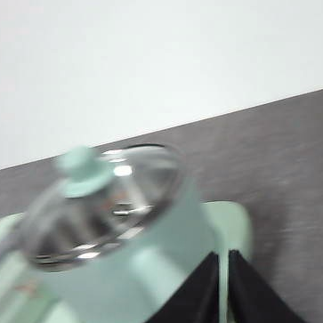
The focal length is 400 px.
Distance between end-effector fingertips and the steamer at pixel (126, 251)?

~0.181 m

